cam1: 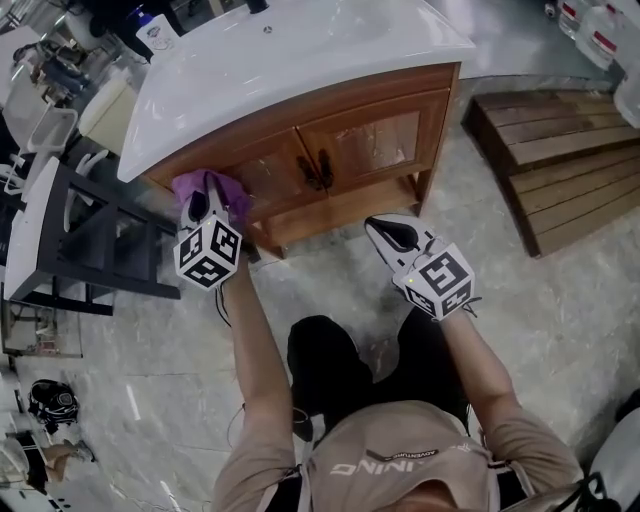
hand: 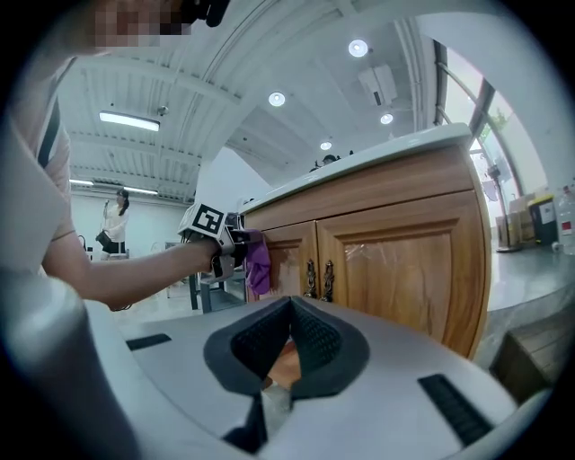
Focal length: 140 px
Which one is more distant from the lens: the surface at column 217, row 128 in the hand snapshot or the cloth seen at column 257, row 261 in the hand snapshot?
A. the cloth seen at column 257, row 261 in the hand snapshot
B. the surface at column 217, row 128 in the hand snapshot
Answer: B
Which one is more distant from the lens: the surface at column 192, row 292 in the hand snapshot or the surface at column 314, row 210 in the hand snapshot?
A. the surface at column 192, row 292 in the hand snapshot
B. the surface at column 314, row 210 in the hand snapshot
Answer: A
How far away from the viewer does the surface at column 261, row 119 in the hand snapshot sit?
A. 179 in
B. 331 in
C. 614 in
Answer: A
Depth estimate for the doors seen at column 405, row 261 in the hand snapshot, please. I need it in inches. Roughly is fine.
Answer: 7 in.
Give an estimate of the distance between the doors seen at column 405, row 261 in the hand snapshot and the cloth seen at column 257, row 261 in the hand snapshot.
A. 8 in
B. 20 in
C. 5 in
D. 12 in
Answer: D
